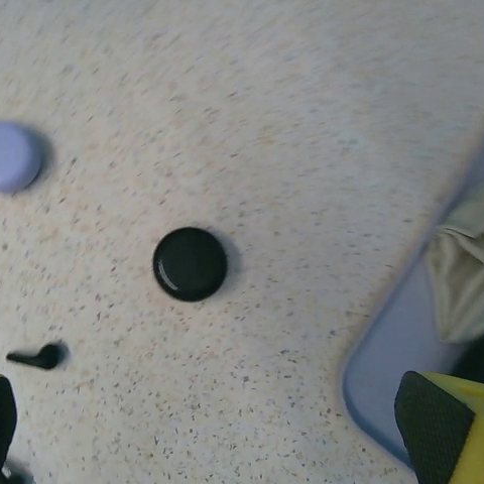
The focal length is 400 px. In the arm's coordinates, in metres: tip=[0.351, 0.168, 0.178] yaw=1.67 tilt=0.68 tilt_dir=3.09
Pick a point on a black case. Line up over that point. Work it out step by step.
Black case: pixel (191, 264)
Where the gripper would land: (173, 353)
Error right in the image ≈ 0.010 m
Error up in the image ≈ 0.055 m
Image right, in the arm's axes = (cos(yaw), sin(yaw)) = (cos(1.67), sin(1.67)) = (-0.099, 0.995)
Image up, in the arm's axes = (-sin(yaw), cos(yaw)) = (-0.995, -0.099)
Move = error right * image right + error up * image up = 0.010 * (-0.099, 0.995) + 0.055 * (-0.995, -0.099) = (-0.056, 0.005) m
New position = tip + move = (0.351, 0.168) + (-0.056, 0.005) = (0.295, 0.173) m
Length of the move = sqrt((-0.056)^2 + 0.005^2) = 0.056 m
Already lined up (within 0.02 m)? 0.056 >= 0.02, so no
